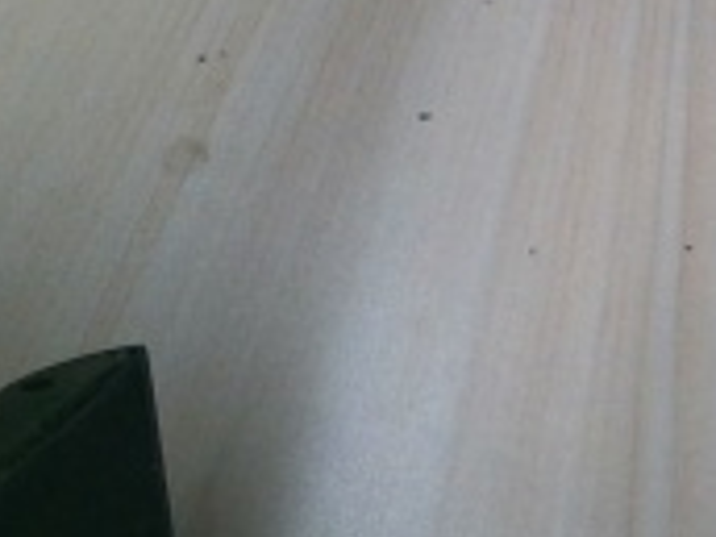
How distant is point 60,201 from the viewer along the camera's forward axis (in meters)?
0.13

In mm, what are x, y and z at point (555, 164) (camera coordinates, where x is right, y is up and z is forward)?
(26, 14, 118)

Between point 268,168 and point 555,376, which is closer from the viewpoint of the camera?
point 555,376

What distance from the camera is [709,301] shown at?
105mm

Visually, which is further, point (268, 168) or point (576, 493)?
point (268, 168)

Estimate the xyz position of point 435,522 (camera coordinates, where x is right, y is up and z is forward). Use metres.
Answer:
(0.009, -0.028, 0.097)

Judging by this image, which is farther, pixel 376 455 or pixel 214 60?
pixel 214 60

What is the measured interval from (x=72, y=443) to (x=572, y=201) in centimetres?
6.8

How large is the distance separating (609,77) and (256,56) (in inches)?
1.98

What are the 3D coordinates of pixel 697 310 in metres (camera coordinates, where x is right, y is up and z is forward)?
(0.041, -0.005, 0.105)

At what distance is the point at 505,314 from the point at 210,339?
36 mm

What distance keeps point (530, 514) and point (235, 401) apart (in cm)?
3.6

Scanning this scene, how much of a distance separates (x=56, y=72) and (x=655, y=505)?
0.10 meters

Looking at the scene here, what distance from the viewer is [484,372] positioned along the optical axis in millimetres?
105

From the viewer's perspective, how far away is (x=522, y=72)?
0.416 ft

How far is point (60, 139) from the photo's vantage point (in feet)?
0.43

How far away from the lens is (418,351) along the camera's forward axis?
0.11 m

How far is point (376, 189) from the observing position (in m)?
0.12

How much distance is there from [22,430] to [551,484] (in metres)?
0.05

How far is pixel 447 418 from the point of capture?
0.10 metres

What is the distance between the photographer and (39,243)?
0.12 meters
